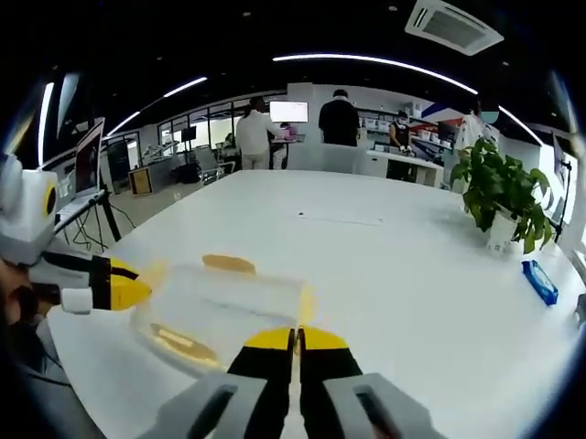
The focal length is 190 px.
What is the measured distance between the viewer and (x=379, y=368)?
6.07 inches

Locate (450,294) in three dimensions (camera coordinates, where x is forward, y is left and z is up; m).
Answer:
(0.228, -0.256, -0.099)

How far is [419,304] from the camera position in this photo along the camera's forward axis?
0.225 metres

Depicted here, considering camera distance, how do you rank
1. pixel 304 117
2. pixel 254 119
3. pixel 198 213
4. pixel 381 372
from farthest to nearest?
pixel 304 117 → pixel 254 119 → pixel 198 213 → pixel 381 372

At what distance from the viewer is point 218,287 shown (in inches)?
10.07

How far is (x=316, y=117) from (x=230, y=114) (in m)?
2.443

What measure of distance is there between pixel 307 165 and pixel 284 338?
1032 mm

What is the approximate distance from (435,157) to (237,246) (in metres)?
5.330

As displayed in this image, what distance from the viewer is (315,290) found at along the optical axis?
0.872 ft

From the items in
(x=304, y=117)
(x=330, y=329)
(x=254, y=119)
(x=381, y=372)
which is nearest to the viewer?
(x=381, y=372)

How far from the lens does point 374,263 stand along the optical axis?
1.029ft

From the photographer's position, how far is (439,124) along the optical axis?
8.066 feet

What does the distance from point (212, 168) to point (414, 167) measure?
11.155 ft

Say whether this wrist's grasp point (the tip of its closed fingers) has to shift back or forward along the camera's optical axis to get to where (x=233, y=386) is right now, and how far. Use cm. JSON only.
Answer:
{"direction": "back", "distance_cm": 7.6}

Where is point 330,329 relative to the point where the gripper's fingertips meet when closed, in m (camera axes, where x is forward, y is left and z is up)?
(0.079, -0.033, -0.058)

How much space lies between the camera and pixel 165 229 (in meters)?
0.448

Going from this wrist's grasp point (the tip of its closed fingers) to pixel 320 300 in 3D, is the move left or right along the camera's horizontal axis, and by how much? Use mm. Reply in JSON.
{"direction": "right", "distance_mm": 25}

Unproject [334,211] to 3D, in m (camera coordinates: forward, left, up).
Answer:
(0.516, -0.111, 0.063)

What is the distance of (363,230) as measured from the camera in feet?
1.374

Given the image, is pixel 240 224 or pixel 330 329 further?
pixel 240 224

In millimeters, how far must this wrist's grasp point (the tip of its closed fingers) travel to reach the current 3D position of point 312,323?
104

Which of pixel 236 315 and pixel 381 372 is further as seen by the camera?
pixel 236 315

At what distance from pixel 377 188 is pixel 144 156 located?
5218 millimetres

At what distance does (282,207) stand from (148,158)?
498.6cm

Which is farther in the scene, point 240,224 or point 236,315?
point 240,224

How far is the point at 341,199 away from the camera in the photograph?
611 mm

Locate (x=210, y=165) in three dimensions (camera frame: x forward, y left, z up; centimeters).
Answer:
(235.2, 115.0, 96.0)
